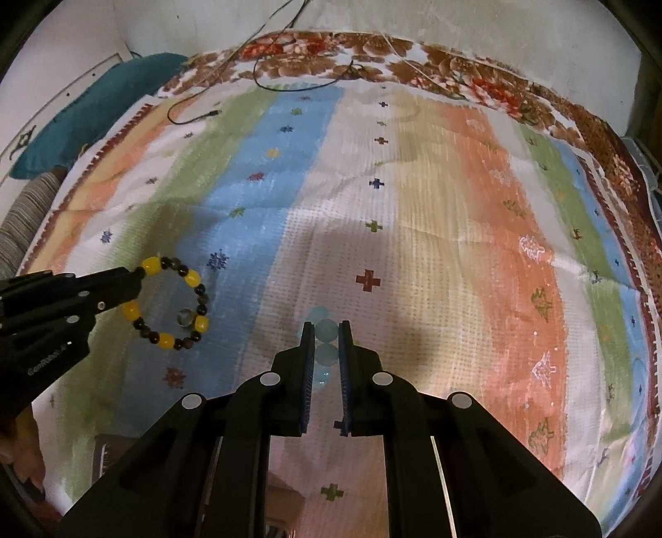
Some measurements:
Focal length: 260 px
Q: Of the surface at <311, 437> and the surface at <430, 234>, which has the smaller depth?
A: the surface at <311, 437>
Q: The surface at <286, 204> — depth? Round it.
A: 26 cm
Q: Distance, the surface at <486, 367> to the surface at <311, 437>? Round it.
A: 15 cm
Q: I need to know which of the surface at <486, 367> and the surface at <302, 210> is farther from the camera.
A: the surface at <302, 210>
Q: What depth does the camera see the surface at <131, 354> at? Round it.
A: 18 cm
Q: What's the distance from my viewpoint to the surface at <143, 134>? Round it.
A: 39 cm
